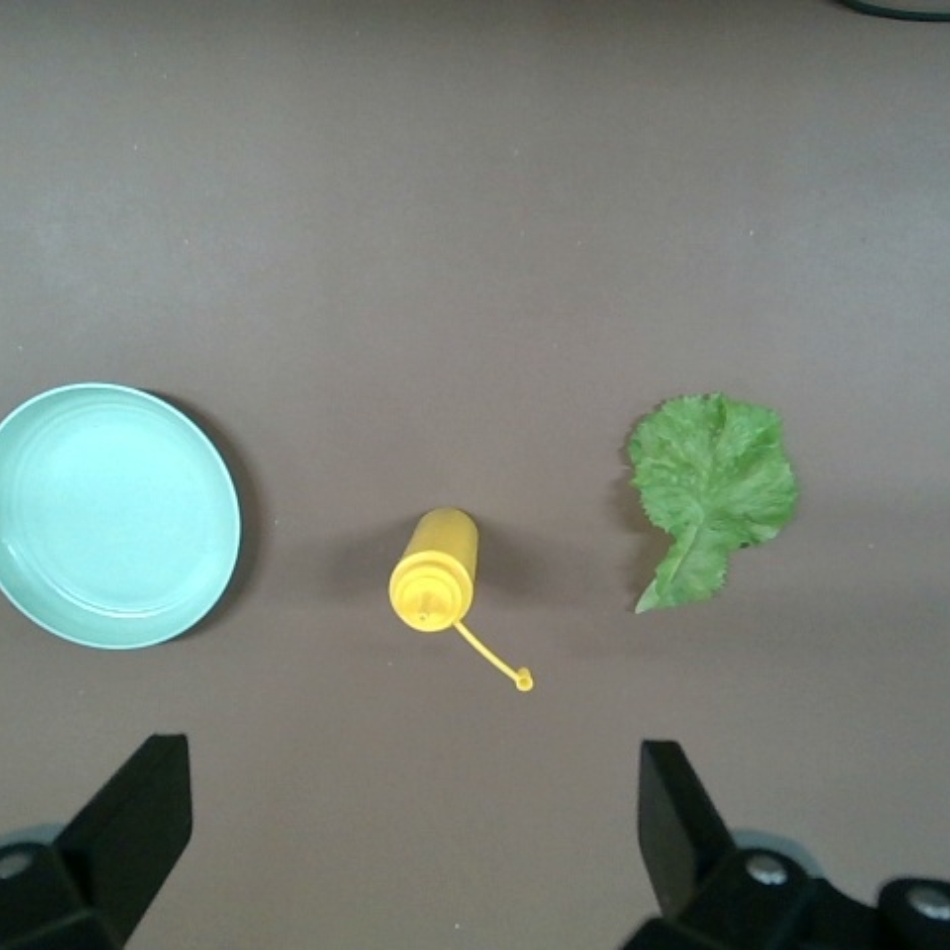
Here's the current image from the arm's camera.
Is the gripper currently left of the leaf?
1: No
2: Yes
2
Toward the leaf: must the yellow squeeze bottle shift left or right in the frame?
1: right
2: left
1
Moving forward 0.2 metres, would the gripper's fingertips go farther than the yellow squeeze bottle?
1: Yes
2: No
2
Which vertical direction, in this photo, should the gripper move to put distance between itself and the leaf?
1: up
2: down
2
